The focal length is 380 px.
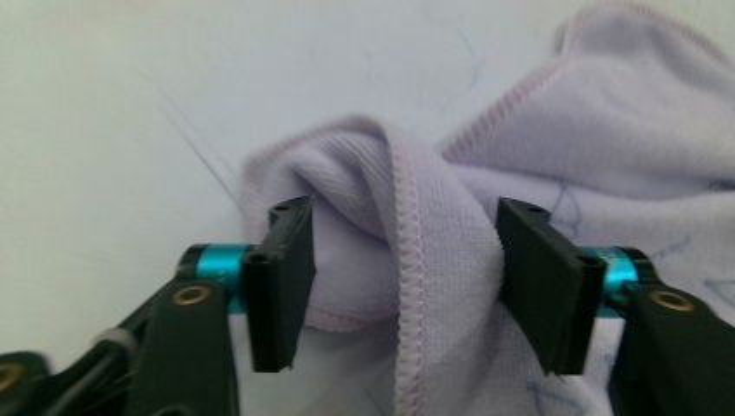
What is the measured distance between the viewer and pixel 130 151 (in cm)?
13.7

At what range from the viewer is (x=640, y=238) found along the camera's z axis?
0.132m

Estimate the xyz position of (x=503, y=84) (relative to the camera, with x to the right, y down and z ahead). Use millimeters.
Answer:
(62, -57, 172)

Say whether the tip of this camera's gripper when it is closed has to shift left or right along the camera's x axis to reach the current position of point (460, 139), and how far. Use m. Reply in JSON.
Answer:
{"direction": "right", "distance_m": 0.025}

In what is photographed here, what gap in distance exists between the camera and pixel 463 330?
0.086m

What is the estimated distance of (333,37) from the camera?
0.173 metres

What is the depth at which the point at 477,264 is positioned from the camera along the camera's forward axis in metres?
0.092

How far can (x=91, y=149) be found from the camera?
0.445 ft

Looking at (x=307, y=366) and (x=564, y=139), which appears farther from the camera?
(x=564, y=139)

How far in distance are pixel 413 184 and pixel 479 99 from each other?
0.093m

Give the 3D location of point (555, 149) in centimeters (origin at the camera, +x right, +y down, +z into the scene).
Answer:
(7.3, -2.3, 14.6)

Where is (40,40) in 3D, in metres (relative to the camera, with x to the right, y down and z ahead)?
(-0.135, -0.069, 0.155)

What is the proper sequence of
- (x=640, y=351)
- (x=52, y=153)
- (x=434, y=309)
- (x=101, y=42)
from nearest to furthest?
(x=640, y=351) → (x=434, y=309) → (x=52, y=153) → (x=101, y=42)

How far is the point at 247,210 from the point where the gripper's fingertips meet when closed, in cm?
5.0

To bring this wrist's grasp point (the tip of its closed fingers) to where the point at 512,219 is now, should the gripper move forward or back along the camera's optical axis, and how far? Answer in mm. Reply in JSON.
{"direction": "back", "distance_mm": 19}

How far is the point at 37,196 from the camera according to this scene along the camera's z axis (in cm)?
12.6

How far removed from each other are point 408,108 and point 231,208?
8.3 centimetres

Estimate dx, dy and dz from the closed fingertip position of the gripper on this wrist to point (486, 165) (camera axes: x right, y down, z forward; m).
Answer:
(0.036, -0.024, 0.031)

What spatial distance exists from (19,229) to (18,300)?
0.024 m

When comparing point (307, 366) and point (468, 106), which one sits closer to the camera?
point (307, 366)

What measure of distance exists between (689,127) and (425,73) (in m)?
0.118

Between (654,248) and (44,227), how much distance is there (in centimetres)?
20.7

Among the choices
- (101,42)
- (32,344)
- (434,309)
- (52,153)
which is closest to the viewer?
(434,309)

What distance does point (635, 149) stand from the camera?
0.490ft

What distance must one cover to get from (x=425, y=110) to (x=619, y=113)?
84mm

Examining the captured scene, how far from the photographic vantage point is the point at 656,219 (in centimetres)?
13.5

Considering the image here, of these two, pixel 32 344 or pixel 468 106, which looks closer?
pixel 32 344
